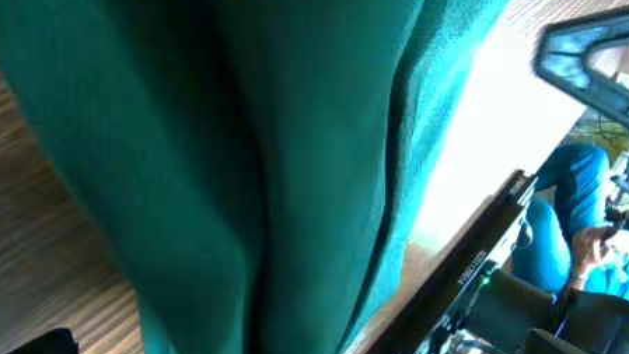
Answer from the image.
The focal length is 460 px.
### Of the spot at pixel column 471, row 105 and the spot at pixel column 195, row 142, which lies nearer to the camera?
The spot at pixel column 195, row 142

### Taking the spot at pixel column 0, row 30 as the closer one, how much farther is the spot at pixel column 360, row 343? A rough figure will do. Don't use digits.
Twenty-four centimetres

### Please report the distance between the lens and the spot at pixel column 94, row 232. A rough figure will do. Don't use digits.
Twelve centimetres

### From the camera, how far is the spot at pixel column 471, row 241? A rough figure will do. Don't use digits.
Forty-two centimetres

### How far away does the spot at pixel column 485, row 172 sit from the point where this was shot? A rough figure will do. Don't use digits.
Thirty-nine centimetres

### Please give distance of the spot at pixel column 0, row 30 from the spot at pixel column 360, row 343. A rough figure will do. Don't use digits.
Thirty centimetres

